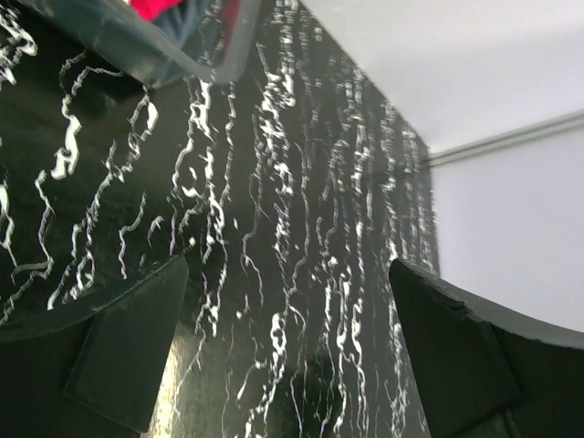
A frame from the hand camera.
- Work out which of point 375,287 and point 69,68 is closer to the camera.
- Point 69,68
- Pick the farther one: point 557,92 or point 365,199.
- Point 557,92
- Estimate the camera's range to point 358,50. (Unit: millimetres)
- 668 millimetres
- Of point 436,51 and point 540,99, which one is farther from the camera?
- Point 540,99
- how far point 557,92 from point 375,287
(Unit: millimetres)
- 583 millimetres
